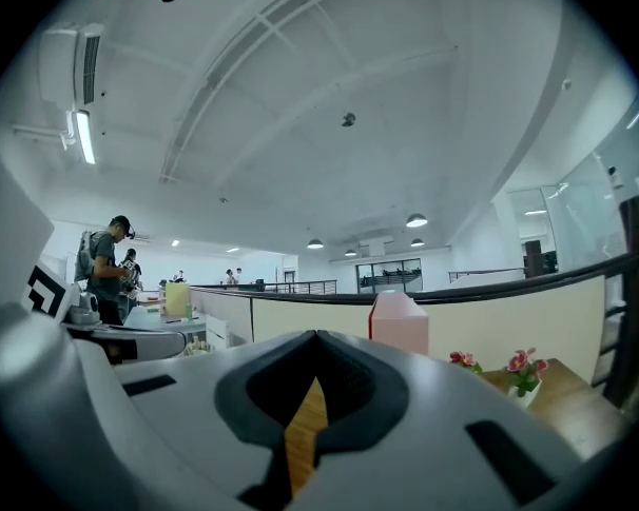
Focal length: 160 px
viewer distance to pixel (273, 329) (metres) = 0.84
depth to pixel (449, 321) (metres) = 0.41
estimated depth of pixel (421, 192) (metres) = 3.84
range to pixel (243, 259) (metres) = 6.12
farther from camera (pixel (413, 276) vs pixel (345, 252)) = pixel (345, 252)
sensor-to-pixel (379, 182) distance (metres) = 3.67
